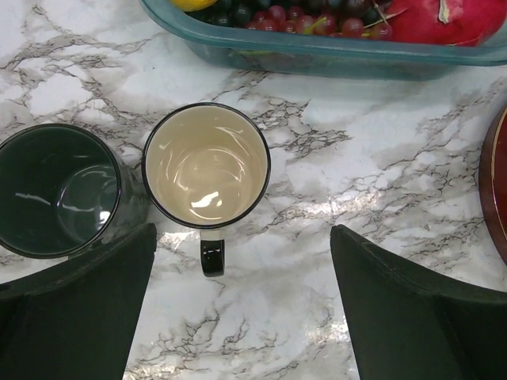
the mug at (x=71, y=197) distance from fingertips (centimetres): 20.4
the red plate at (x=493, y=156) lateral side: right
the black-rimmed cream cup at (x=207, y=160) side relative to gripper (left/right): left
